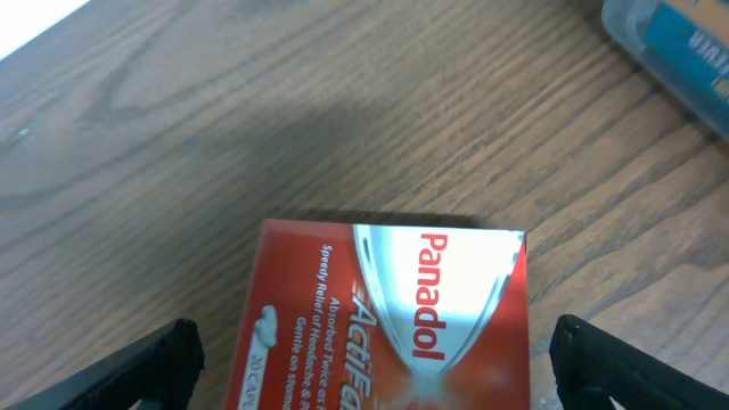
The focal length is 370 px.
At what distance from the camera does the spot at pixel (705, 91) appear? 13.7 cm
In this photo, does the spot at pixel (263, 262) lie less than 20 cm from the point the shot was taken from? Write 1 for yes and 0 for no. 1
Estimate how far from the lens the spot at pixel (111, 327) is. 15.7 cm
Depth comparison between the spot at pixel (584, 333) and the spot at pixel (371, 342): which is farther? The spot at pixel (371, 342)
